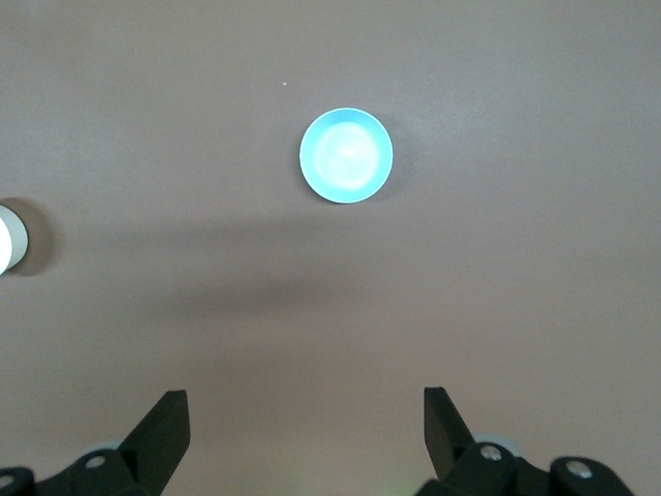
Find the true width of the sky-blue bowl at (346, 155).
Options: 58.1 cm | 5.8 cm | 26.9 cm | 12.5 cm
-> 12.5 cm
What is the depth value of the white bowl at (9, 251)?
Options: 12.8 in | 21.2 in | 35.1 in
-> 21.2 in
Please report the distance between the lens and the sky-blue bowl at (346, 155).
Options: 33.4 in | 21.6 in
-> 21.6 in
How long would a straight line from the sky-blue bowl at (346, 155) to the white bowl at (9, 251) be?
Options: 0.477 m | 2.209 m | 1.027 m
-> 0.477 m
